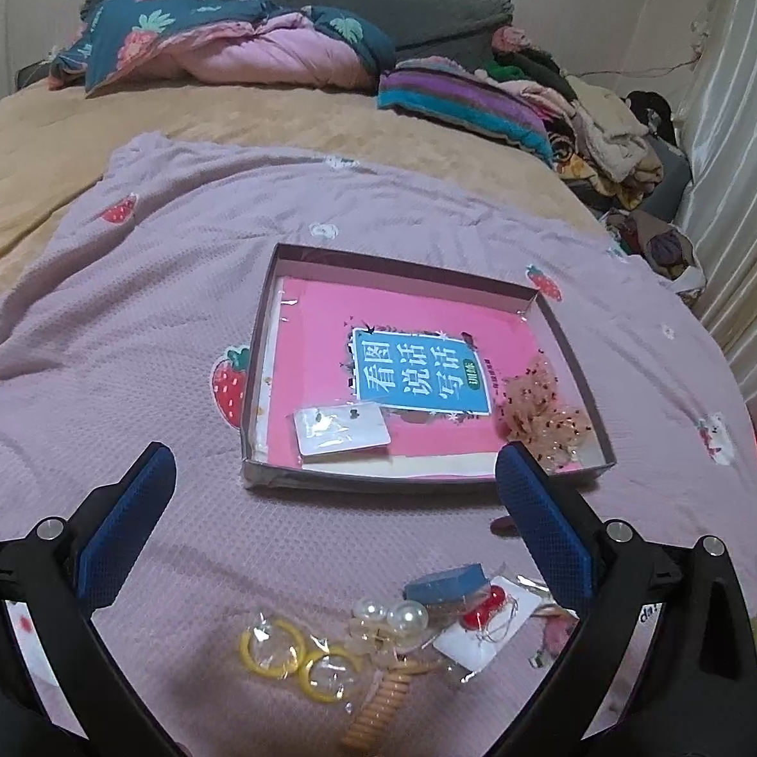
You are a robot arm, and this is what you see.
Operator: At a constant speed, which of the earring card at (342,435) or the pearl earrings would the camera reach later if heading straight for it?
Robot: The earring card.
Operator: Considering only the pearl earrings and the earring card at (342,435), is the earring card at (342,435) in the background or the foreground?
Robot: The background.
